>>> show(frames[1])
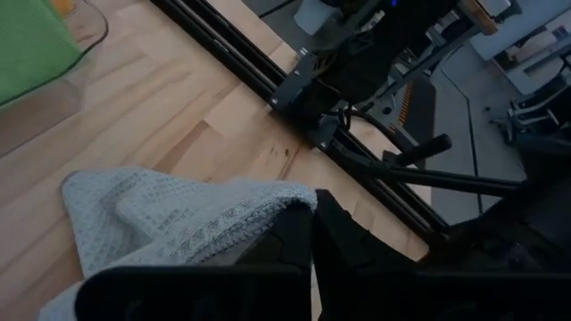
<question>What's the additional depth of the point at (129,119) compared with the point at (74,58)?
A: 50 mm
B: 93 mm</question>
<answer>B</answer>
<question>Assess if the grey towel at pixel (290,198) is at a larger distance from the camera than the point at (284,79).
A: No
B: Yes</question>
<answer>A</answer>
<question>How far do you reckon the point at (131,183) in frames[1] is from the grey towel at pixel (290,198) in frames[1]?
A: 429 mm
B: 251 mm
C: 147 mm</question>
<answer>B</answer>
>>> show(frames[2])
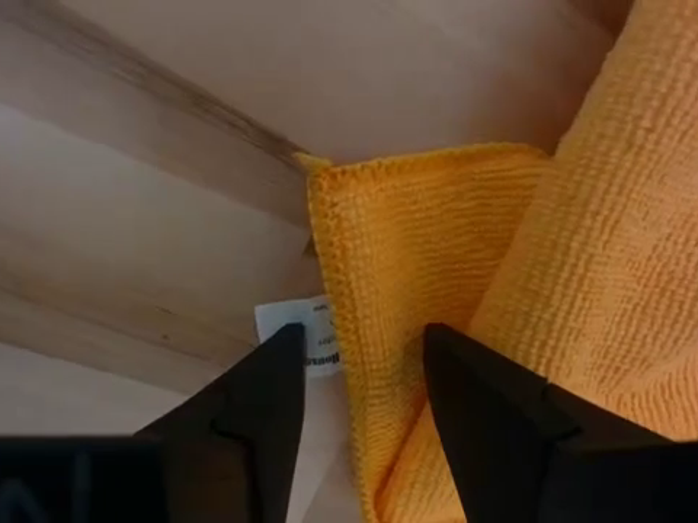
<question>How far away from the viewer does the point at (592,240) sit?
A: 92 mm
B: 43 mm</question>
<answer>A</answer>
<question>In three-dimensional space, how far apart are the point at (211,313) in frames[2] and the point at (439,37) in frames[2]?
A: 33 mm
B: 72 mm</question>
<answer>B</answer>
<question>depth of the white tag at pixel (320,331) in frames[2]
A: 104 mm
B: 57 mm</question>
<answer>A</answer>
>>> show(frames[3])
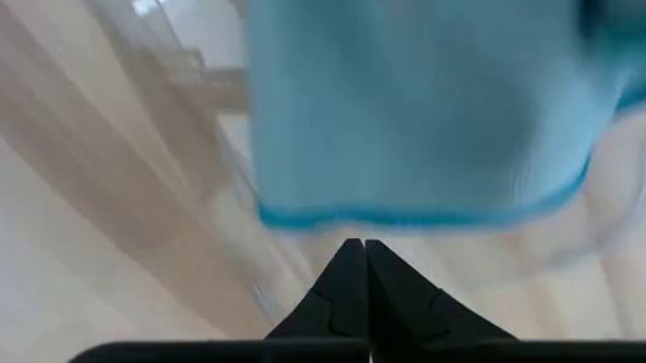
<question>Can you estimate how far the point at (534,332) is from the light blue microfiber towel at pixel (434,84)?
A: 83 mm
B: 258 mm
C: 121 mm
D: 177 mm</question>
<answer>C</answer>
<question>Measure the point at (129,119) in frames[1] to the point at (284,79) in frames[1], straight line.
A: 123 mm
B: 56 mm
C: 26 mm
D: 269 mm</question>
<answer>D</answer>
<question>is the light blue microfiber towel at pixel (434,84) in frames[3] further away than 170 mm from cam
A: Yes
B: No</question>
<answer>B</answer>
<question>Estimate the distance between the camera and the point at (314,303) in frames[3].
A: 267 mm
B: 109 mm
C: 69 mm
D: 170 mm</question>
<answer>C</answer>
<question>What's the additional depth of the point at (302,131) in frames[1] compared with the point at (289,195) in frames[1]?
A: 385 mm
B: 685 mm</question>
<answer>A</answer>
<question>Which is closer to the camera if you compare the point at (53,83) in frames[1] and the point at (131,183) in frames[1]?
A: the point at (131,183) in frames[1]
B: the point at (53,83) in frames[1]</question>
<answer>B</answer>
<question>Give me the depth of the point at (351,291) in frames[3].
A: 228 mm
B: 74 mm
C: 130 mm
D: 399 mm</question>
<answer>B</answer>
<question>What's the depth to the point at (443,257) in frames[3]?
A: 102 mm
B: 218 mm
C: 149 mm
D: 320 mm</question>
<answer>C</answer>
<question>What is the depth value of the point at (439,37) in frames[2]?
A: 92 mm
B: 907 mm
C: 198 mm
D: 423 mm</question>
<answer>A</answer>
